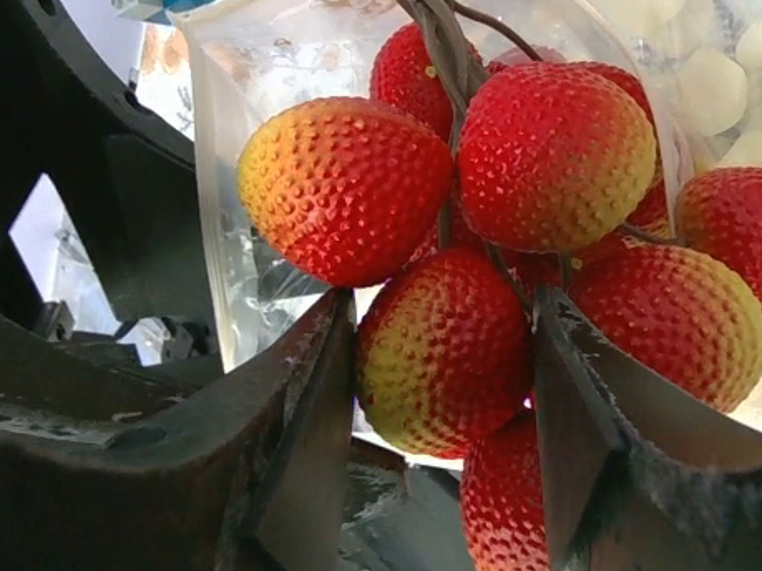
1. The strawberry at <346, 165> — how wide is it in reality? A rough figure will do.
about 4cm
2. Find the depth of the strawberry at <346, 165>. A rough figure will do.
about 13cm
